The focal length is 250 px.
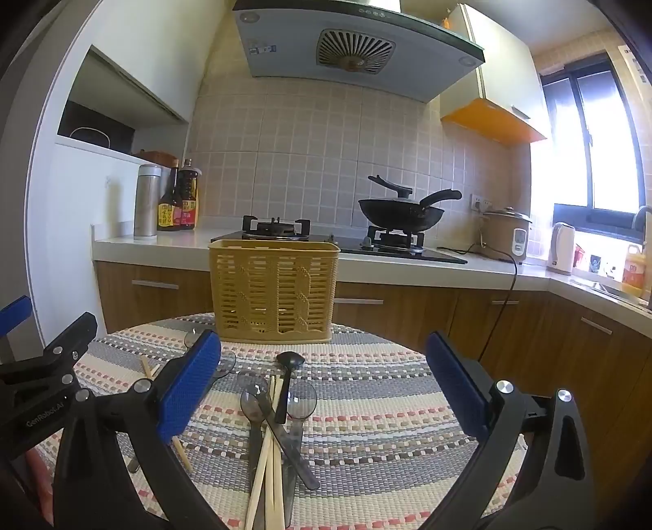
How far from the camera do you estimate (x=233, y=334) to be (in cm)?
35.2

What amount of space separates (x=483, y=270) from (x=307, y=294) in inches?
20.18

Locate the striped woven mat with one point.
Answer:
(367, 428)

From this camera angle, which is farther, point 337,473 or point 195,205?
point 195,205

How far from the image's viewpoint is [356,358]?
1.117ft

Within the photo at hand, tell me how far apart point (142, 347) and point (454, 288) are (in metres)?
0.690

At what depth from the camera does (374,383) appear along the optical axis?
0.284m

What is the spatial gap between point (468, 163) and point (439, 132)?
0.766 feet

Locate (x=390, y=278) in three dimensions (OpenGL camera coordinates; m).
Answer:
(0.146, -0.029, -0.551)

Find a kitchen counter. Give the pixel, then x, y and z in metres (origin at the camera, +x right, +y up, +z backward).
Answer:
(408, 271), at (0.190, -0.014, -0.553)

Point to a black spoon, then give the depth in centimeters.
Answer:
[287, 381], 27.8 centimeters

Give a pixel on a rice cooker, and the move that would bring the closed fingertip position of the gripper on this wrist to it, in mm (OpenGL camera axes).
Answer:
(507,232), offset (840, 186, -794)

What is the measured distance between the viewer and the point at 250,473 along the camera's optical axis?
5.71 inches

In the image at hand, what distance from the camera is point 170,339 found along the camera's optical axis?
325mm

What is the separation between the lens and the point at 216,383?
0.255 m

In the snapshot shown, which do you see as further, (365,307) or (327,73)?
(327,73)

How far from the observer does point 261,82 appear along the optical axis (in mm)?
934

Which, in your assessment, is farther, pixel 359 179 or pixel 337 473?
pixel 359 179

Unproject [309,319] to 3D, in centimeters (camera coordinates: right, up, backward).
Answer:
(-2.4, -8.0, -36.5)

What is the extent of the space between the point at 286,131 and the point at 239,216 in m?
0.443

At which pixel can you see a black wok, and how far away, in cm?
(401, 212), 74.8 cm

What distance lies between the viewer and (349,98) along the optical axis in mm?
998
